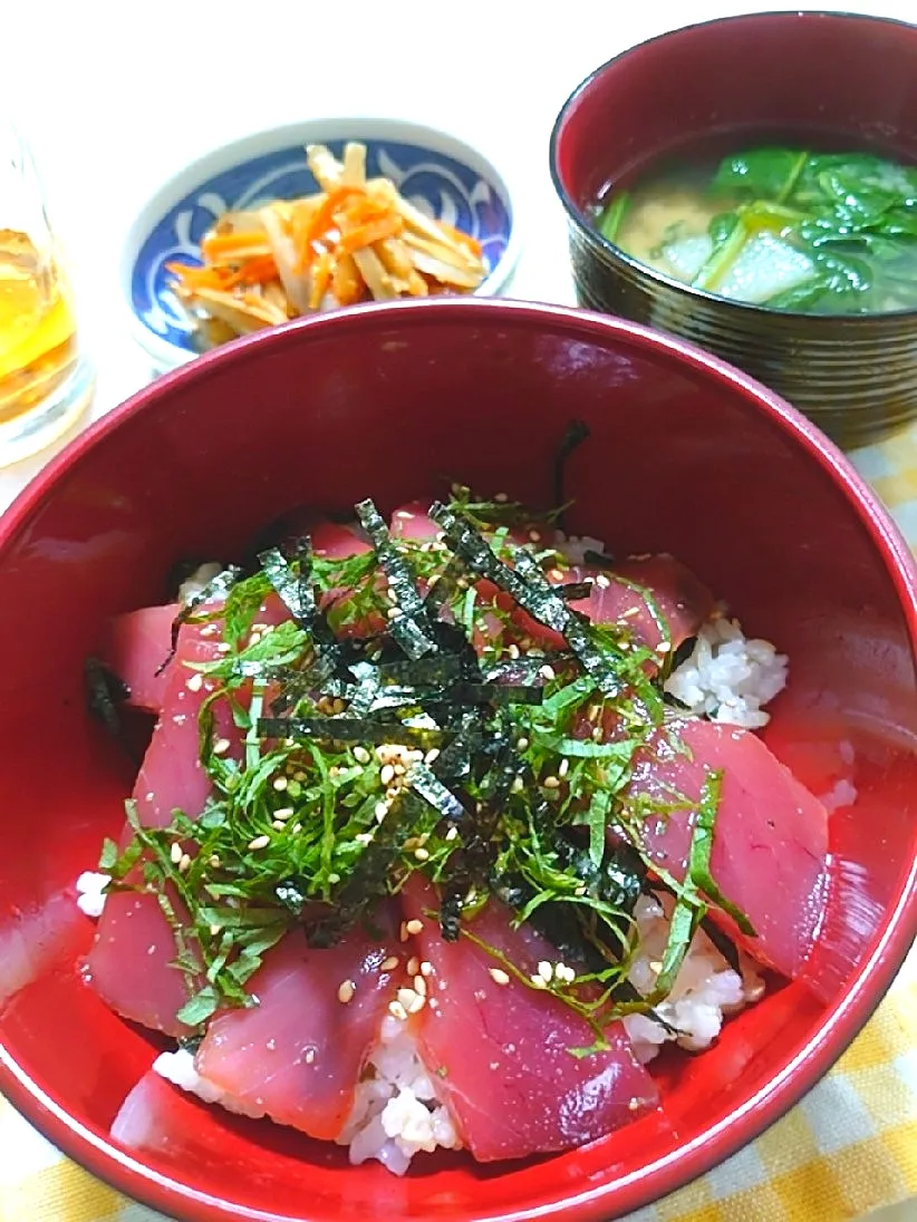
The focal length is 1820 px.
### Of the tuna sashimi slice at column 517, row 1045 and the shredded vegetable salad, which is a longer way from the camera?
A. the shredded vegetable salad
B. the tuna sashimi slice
A

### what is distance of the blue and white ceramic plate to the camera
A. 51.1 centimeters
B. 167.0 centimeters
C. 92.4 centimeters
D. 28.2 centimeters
A

